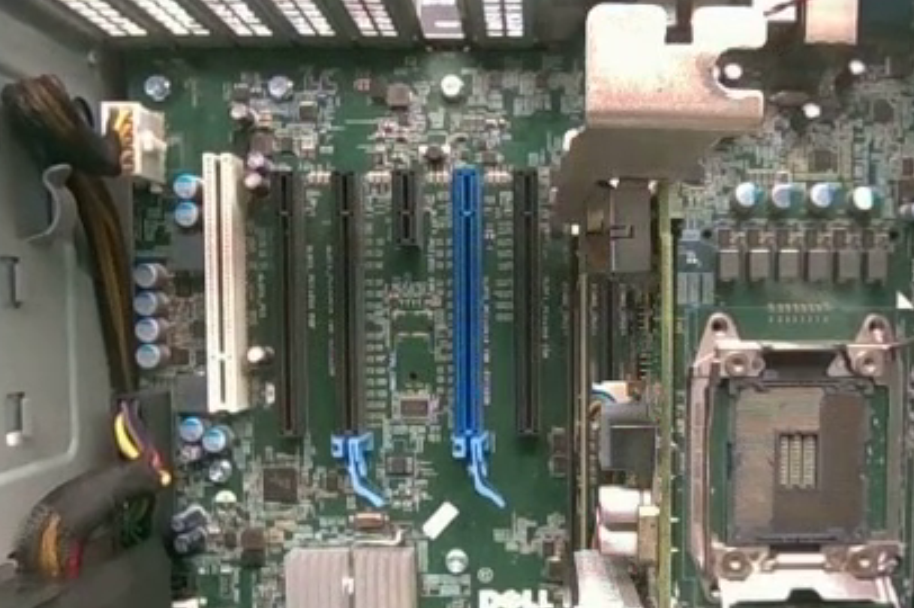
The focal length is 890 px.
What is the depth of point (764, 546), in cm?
31.4
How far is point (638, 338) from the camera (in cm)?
30.4
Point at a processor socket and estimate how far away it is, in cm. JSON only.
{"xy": [793, 453], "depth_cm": 31.3}
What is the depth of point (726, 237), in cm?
30.9
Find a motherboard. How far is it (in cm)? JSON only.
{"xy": [433, 546], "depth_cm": 31.2}
